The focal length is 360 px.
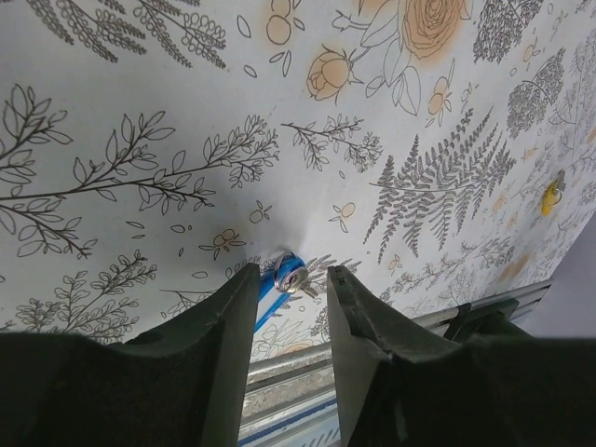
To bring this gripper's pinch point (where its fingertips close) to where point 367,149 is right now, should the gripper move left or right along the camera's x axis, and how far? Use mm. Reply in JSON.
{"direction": "right", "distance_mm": 33}

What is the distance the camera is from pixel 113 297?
4.67 inches

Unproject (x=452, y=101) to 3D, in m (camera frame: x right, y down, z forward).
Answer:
(0.077, -0.064, 0.181)

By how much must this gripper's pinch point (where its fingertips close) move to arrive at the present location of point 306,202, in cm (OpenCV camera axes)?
(0.7, -2.9, 0.4)

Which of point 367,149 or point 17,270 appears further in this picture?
point 367,149

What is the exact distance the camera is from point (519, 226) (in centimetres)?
35.6

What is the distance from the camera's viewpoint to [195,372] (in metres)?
0.061

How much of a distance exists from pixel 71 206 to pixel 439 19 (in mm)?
151

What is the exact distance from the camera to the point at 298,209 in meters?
0.152

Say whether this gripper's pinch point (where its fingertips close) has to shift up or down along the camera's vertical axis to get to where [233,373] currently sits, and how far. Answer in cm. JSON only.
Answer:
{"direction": "down", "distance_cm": 1.9}

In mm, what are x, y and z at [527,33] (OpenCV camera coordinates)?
(123, -105, 193)

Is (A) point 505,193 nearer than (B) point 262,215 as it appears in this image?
No

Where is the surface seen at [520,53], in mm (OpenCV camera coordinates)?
(122, -97, 198)

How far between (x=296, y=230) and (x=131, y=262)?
0.222 feet

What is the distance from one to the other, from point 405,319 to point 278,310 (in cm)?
9.8

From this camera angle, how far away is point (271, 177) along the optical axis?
13.4cm

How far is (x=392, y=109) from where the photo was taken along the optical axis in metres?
0.157

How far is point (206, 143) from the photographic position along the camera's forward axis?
4.41 inches

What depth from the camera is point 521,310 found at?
58.7cm

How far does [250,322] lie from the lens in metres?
0.123

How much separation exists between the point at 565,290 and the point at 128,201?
764 millimetres

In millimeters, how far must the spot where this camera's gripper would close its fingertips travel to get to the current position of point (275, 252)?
13

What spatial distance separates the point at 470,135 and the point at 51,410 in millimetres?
226

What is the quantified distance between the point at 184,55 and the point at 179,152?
0.088 ft

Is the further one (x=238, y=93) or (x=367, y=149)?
(x=367, y=149)

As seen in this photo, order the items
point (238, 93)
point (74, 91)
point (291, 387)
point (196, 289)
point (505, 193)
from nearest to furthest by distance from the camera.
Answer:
point (74, 91) → point (238, 93) → point (196, 289) → point (291, 387) → point (505, 193)

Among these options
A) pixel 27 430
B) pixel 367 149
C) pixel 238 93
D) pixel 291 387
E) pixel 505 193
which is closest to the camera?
pixel 27 430
